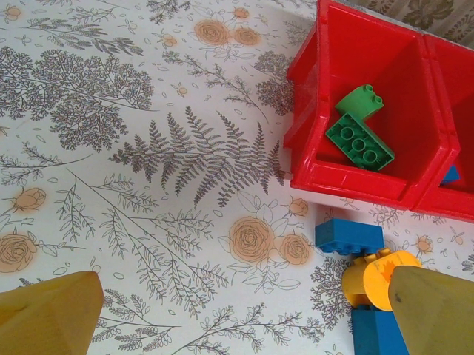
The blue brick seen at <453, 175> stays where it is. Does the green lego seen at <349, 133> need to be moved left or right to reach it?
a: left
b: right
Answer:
b
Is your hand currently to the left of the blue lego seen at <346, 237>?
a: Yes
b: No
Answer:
a
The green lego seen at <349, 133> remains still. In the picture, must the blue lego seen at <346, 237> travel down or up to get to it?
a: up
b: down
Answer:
a
